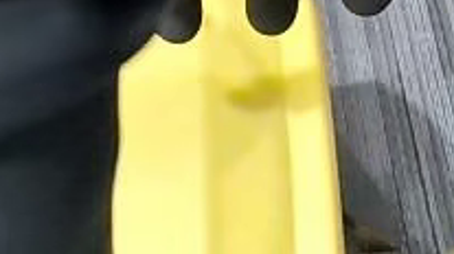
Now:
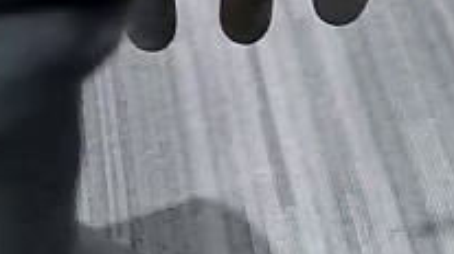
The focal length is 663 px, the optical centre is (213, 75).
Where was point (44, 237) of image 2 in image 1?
on the gripper
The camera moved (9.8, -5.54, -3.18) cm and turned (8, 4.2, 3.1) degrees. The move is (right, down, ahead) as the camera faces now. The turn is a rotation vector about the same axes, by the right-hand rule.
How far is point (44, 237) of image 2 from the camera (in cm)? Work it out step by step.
Match in image 1: it moves with the camera, so can't triangulate
Estimated depth ~ 6.5 cm
